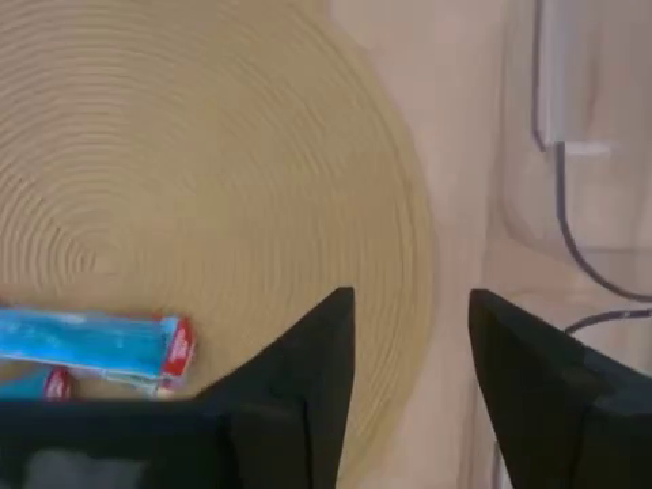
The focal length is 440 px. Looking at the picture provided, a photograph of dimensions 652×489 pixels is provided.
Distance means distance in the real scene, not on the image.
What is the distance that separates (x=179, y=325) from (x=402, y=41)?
0.636 feet

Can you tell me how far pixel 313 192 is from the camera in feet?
0.79

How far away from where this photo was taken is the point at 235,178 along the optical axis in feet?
0.81

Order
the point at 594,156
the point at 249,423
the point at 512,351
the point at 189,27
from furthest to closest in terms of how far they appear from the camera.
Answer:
the point at 189,27
the point at 594,156
the point at 512,351
the point at 249,423

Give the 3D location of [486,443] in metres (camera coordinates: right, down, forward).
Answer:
(0.089, 0.110, 0.234)

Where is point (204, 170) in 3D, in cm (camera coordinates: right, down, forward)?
(-6.6, -4.1, 24.9)

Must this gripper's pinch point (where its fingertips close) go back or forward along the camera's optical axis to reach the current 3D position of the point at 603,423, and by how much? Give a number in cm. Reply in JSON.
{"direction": "back", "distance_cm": 5.4}

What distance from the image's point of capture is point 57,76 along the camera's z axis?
0.26 metres

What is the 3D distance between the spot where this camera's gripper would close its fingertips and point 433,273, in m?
0.13

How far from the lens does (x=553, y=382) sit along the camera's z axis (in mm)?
65

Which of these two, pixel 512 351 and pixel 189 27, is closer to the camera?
pixel 512 351

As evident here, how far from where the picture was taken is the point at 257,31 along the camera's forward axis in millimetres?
241

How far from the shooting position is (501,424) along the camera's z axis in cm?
8.2

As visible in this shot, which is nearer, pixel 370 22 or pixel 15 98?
pixel 370 22

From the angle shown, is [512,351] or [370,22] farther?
[370,22]

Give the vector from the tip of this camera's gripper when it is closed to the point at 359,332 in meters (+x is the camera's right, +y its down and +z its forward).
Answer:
(-0.002, 0.030, 0.133)

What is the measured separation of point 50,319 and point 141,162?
3.94 inches

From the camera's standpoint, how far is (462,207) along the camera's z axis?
0.756 feet

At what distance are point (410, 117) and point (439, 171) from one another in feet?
0.11

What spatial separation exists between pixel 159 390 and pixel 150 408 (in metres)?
0.23

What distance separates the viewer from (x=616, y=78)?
21.7 centimetres

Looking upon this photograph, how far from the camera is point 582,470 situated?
0.06m

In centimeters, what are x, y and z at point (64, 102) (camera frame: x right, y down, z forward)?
(-14.5, -7.9, 25.8)

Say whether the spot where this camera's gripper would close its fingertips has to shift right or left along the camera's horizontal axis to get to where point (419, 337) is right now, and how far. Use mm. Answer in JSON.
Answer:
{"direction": "right", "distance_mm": 31}

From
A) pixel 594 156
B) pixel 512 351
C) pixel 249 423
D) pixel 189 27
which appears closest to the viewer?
pixel 249 423

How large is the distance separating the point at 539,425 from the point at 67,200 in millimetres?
268
